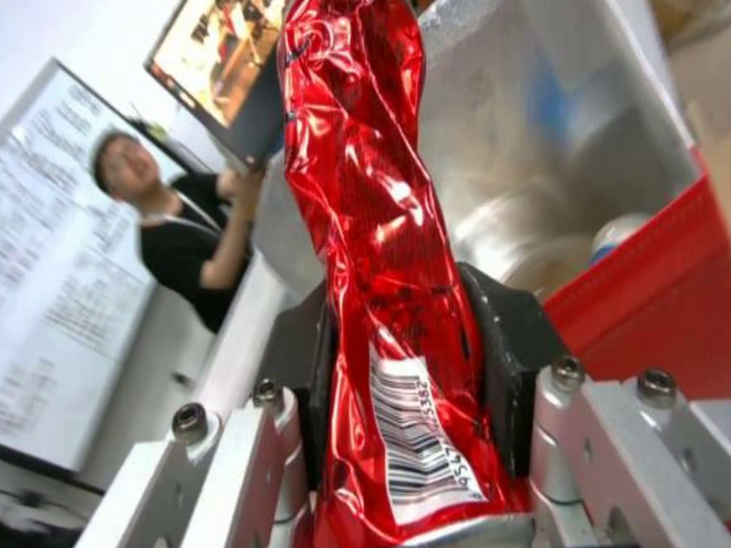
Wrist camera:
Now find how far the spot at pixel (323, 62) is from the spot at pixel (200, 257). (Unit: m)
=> I'd say 1.41 m.
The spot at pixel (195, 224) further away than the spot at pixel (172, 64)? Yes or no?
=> Yes
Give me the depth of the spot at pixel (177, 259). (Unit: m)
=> Roughly 1.40 m from the viewpoint.
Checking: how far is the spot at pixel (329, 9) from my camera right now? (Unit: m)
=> Roughly 0.12 m from the viewpoint.
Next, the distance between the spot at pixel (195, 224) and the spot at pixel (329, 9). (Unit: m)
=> Somewhere around 1.45 m.
